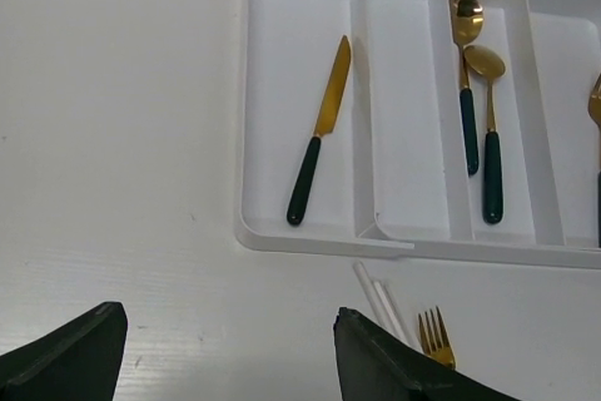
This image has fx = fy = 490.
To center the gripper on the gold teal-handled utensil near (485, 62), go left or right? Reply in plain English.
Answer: Aligning the TCP with the gold teal-handled utensil near (485, 62) requires a shift to the right.
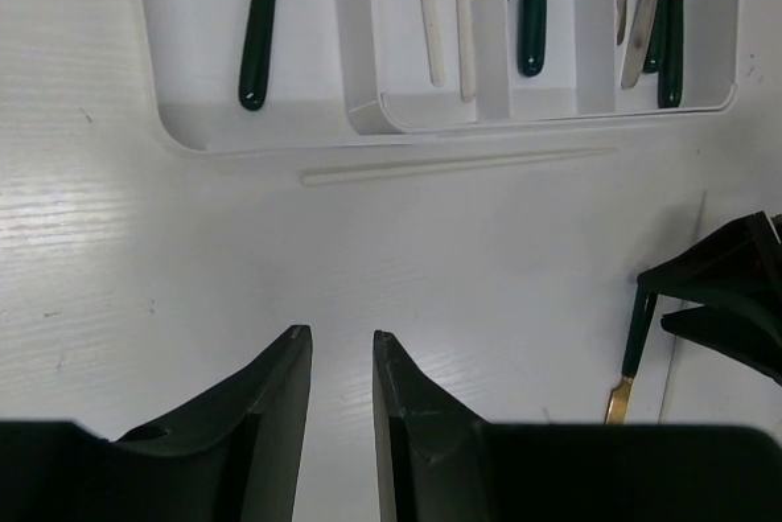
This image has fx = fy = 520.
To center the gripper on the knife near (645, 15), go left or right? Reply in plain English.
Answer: Aligning the TCP with the knife near (645, 15) requires a shift to the right.
